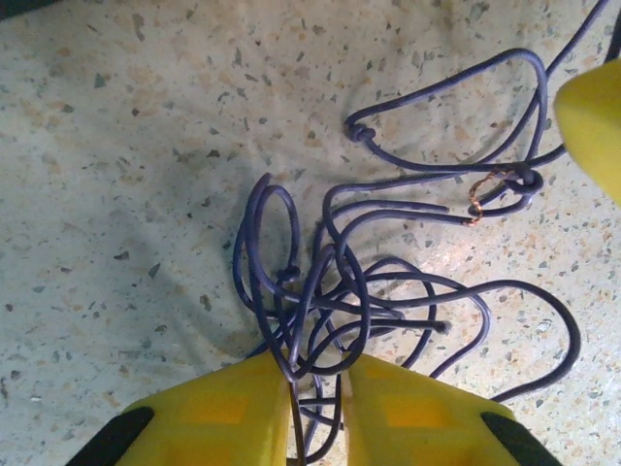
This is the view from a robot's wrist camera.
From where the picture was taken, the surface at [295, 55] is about 8.5 cm away.
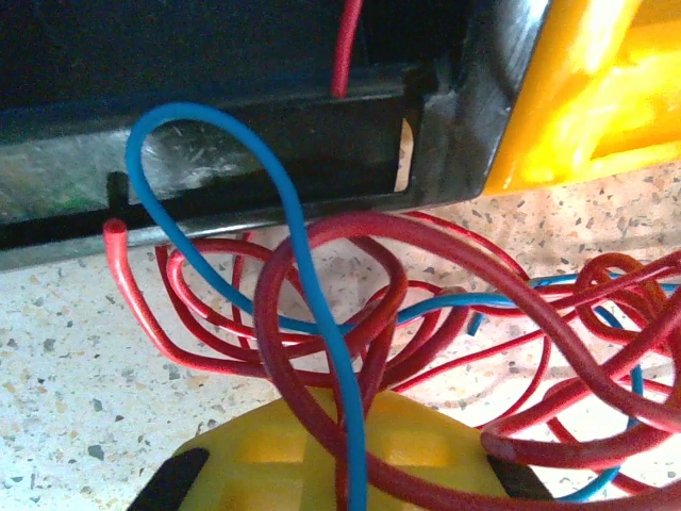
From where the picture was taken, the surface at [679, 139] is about 7.3 cm away.
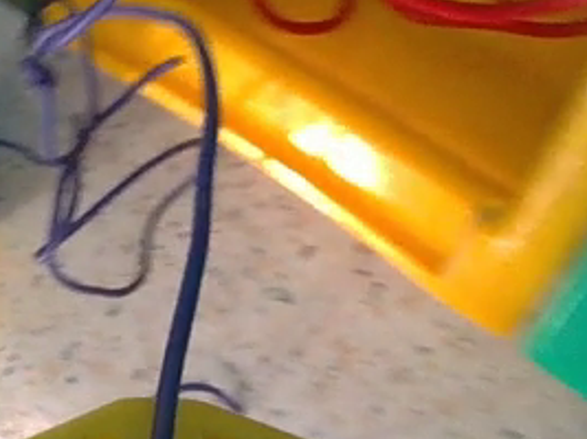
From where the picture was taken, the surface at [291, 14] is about 20.3 cm away.
